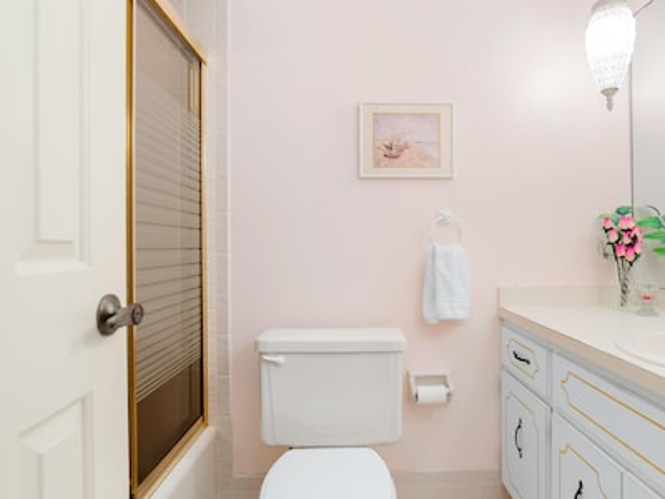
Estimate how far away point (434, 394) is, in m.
1.59
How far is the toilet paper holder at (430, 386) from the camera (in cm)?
167.6
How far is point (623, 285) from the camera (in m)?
1.63
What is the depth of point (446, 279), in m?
1.62
